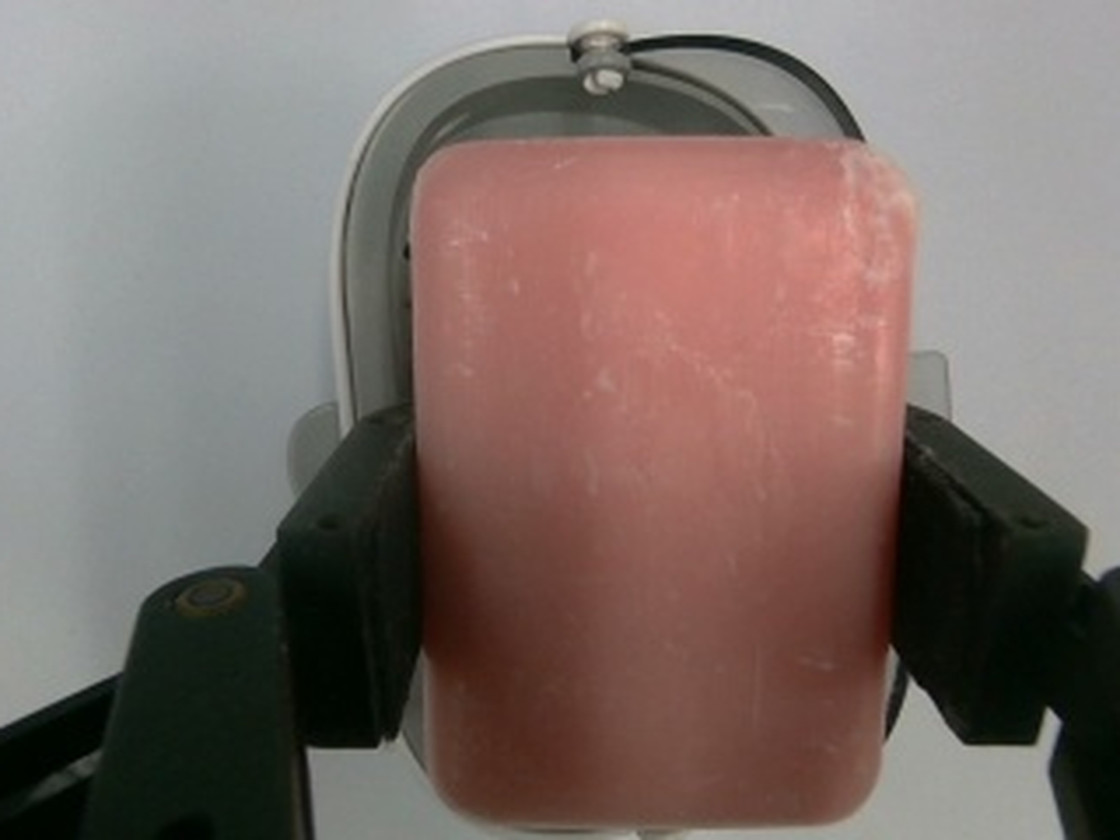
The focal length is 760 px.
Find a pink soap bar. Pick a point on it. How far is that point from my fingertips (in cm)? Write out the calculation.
Where the fingertips would meet: pixel (643, 463), depth: about 11.2 cm
Pink soap bar: pixel (663, 278), depth: about 7.4 cm
Ahead = object depth - fingertip depth = 7.4 - 11.2 = -3.8 cm
Right of the fingertips: about -0.1 cm
Down from the fingertips: about -2.0 cm
Total distance = sqrt(ahead^2 + right^2 + down^2) = sqrt((-3.8)^2 + (-0.1)^2 + (-2.0)^2) = 4.3 cm
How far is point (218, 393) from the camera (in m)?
0.162
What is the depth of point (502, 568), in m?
0.079
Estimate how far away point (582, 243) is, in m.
0.074
